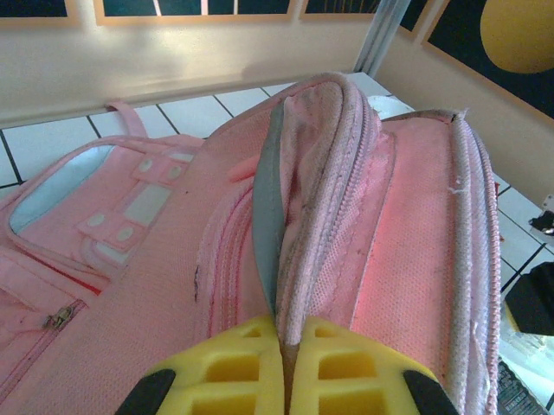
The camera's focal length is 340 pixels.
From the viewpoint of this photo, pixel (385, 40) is 30.2 inches away.
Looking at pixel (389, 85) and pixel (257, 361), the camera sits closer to pixel (257, 361).
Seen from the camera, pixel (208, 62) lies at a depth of 22.4 inches.
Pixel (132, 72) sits 19.8 inches from the camera.
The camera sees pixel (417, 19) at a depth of 28.1 inches.
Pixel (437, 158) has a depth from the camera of 4.7 inches.
